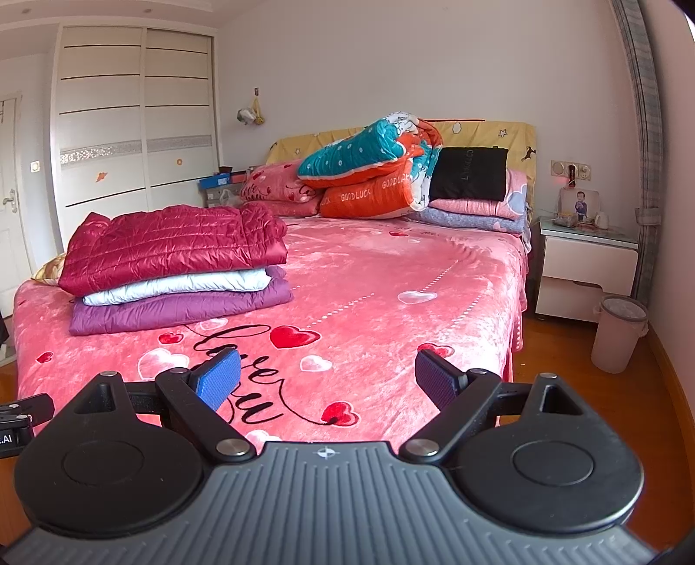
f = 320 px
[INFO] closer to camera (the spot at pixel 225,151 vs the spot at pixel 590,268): spot at pixel 590,268
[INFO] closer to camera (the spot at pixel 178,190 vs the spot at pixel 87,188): spot at pixel 87,188
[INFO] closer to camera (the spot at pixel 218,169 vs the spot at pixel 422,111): spot at pixel 422,111
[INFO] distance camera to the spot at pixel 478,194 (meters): 1.23
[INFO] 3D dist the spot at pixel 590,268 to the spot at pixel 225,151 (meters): 2.84
